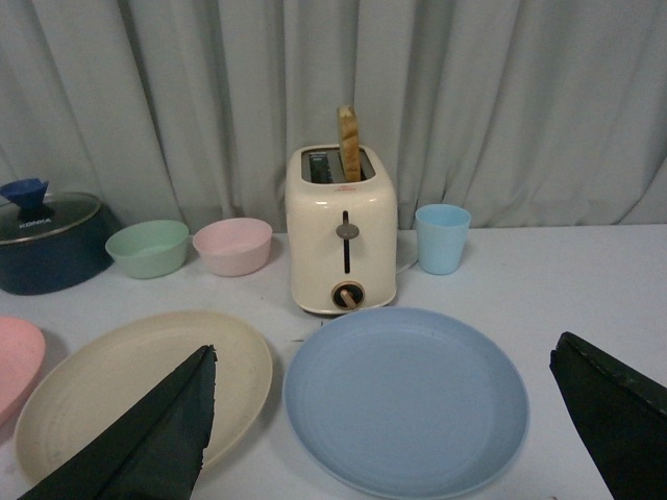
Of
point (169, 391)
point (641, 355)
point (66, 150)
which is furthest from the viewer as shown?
point (66, 150)

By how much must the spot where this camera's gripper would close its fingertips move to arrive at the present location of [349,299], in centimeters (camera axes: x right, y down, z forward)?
(1.1, 3.0, 38.9)

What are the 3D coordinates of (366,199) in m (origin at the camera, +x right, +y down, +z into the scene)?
(0.035, -0.061, 0.453)

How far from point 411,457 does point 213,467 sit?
0.17m

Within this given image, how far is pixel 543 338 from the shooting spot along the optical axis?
0.48m

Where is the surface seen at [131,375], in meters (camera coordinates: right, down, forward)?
(-0.212, 0.127, 0.432)

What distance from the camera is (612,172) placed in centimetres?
64.6

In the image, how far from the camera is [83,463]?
65mm

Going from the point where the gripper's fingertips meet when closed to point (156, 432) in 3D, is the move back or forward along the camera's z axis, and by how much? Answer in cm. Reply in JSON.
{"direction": "back", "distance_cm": 2.8}

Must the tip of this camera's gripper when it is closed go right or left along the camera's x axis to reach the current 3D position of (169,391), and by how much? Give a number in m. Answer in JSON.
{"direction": "left", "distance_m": 0.040}

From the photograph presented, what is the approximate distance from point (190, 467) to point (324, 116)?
55.7 centimetres

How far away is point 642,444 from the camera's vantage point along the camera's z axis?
7.4 centimetres

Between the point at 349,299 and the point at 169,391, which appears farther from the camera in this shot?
the point at 349,299

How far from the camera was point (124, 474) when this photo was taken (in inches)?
2.51

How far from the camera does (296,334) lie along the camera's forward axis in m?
0.49

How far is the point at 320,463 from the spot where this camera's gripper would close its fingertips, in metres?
0.27

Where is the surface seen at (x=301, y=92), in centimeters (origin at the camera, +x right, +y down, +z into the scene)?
(-4.4, -22.3, 56.7)

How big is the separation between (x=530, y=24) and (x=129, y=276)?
0.65m

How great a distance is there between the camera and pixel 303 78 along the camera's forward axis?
557mm

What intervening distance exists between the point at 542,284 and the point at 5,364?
678 mm

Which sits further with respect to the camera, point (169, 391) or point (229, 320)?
point (229, 320)

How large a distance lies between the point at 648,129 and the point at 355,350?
549 mm

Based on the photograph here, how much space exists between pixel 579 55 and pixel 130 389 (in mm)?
680

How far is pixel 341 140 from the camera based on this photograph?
479mm

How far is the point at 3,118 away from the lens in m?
0.59

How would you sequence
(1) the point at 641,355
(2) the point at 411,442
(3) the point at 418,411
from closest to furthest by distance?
1. (2) the point at 411,442
2. (3) the point at 418,411
3. (1) the point at 641,355

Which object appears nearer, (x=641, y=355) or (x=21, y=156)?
(x=641, y=355)
